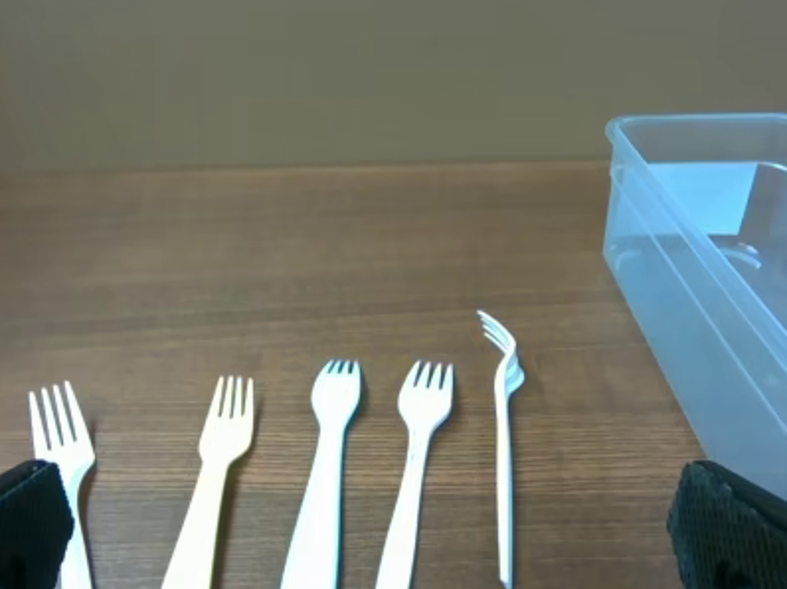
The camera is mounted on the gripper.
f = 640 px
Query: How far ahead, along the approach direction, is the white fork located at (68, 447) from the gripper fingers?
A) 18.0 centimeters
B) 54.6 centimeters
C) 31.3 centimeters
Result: A) 18.0 centimeters
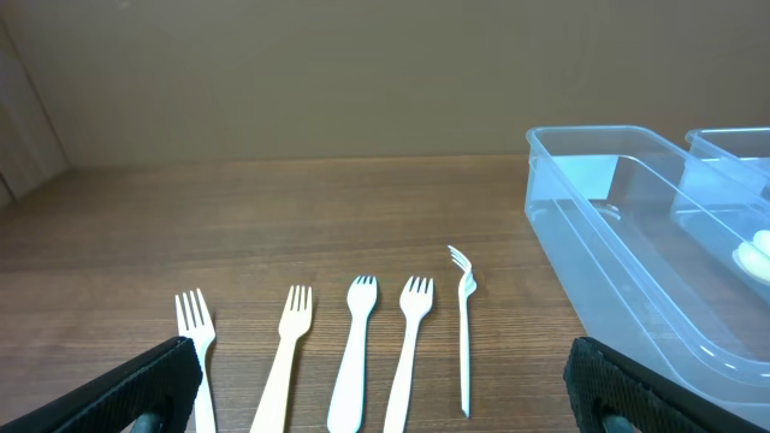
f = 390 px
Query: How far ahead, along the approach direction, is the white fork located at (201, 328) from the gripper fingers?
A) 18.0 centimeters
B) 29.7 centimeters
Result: A) 18.0 centimeters
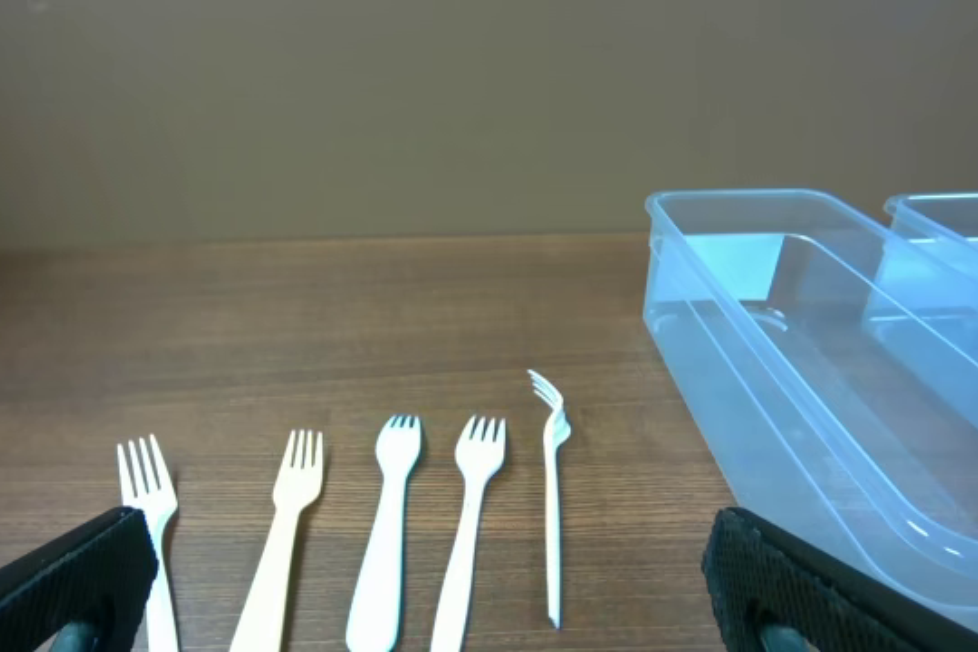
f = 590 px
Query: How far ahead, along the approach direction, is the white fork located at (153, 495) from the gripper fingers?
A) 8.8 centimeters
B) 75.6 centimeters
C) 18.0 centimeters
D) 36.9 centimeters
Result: C) 18.0 centimeters
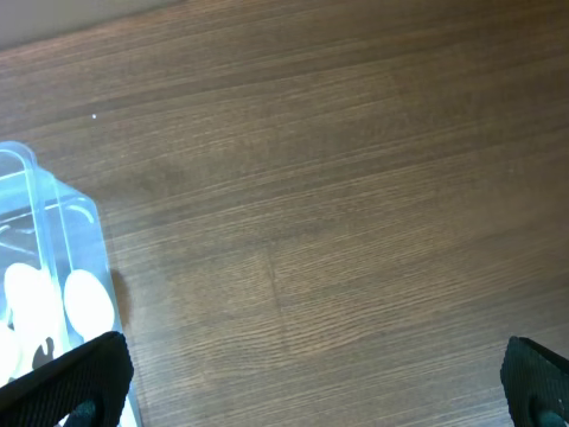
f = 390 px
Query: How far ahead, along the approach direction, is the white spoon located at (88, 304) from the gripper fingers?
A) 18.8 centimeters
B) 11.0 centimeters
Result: A) 18.8 centimeters
